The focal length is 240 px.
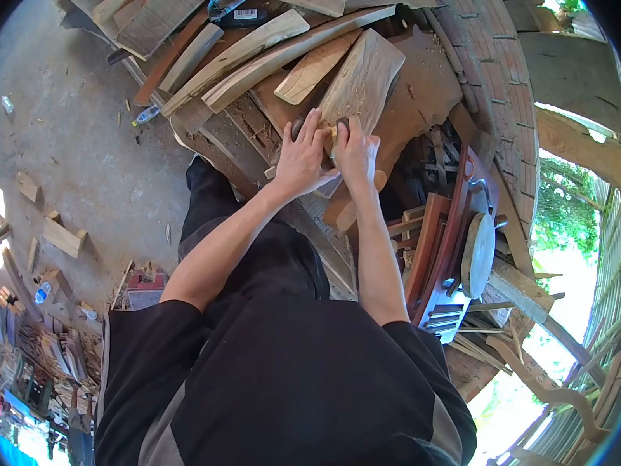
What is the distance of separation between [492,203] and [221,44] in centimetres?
104.2

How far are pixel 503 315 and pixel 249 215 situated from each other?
255.6cm

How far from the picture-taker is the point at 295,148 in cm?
44.1

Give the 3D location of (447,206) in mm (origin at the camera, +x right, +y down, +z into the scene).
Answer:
(408, -82, 624)

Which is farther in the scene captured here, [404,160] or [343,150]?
[404,160]

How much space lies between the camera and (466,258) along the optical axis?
0.61m

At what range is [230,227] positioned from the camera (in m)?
0.37

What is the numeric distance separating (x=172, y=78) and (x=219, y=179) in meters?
0.35

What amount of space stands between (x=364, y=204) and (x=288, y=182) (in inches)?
5.66

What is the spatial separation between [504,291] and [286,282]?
1441 millimetres

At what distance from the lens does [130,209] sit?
44.06 inches

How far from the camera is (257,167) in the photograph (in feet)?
2.13

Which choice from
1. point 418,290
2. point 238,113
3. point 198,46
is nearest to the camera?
point 198,46

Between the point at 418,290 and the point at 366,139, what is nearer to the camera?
the point at 366,139

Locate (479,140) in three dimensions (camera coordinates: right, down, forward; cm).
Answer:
(78.1, -42.8, 83.4)

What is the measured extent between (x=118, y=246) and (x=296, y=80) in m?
1.48

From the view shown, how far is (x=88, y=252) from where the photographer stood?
1071 millimetres

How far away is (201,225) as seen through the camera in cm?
49.1

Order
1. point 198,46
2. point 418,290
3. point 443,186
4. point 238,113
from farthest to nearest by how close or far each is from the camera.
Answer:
point 443,186 > point 418,290 > point 238,113 > point 198,46

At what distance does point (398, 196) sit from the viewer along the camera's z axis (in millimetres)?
888

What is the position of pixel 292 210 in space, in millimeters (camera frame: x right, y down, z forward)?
(-55, -71, 746)

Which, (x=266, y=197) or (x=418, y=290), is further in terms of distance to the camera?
(x=418, y=290)

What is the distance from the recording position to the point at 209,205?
0.53 meters
